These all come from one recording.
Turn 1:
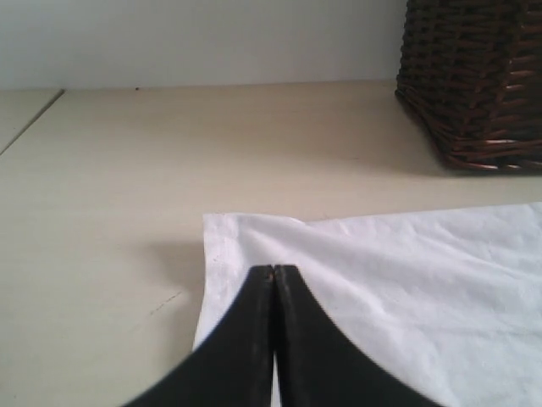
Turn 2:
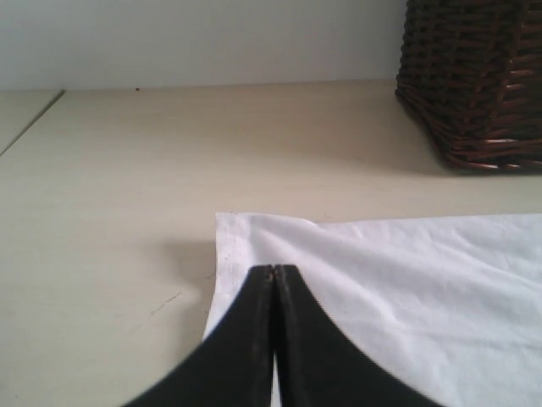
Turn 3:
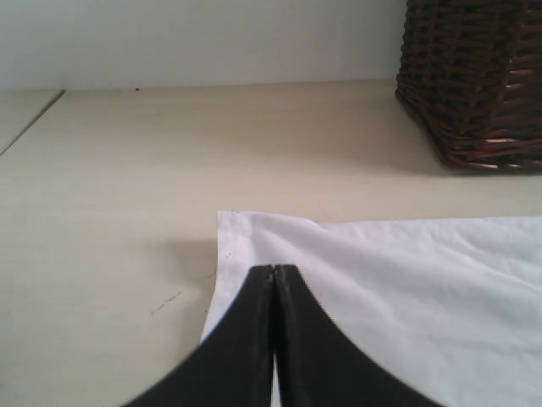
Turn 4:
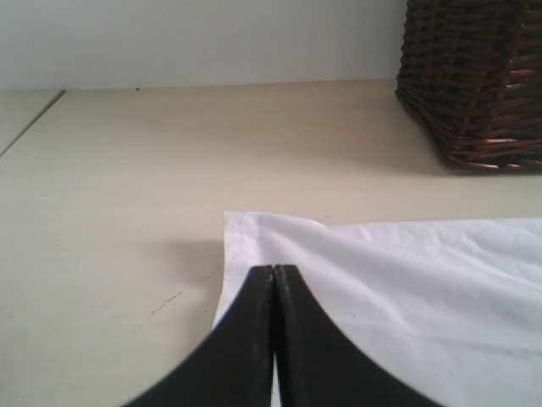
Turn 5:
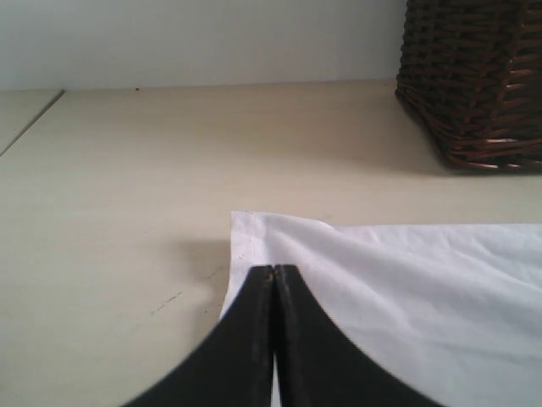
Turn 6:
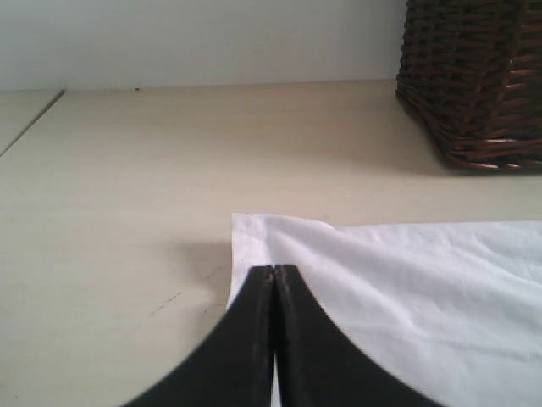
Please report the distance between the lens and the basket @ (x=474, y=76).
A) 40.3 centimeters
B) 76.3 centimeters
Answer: A)
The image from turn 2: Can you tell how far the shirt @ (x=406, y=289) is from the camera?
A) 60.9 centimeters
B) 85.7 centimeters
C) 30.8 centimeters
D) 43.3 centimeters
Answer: C)
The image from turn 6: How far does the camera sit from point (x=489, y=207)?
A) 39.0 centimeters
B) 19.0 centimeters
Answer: A)
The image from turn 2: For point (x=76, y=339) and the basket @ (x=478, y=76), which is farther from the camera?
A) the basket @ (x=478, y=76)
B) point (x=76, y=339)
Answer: A)
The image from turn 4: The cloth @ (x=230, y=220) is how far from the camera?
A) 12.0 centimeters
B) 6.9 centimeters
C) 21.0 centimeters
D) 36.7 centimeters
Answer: D)
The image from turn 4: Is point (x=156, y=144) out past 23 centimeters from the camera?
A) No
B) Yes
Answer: B)
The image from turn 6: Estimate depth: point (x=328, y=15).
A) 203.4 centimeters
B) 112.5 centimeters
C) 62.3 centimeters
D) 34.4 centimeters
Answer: C)
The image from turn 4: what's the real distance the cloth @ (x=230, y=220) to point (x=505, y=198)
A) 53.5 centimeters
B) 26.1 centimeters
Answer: B)
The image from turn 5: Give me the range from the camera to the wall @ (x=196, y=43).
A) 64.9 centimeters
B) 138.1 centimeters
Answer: A)
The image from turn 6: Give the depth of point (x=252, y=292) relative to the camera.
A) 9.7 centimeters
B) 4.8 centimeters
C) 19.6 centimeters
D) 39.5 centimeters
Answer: A)
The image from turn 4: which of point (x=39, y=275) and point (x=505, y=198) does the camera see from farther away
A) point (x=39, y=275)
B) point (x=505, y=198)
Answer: B)
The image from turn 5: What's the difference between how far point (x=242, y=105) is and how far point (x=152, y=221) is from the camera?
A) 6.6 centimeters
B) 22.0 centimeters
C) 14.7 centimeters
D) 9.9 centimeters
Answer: B)
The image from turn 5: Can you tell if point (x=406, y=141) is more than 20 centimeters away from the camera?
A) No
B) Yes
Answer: B)
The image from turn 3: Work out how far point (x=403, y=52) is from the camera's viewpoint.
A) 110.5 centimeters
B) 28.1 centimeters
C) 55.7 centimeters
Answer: C)
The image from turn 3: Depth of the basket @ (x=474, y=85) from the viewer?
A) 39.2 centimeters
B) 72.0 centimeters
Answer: A)
